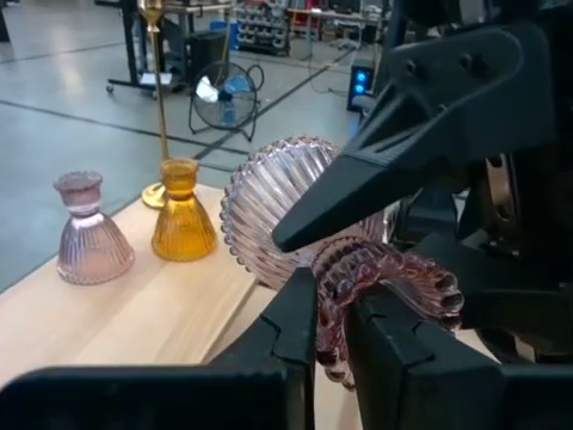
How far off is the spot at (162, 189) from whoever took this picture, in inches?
19.7in
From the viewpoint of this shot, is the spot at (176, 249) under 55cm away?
Yes
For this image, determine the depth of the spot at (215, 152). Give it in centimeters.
301.1cm
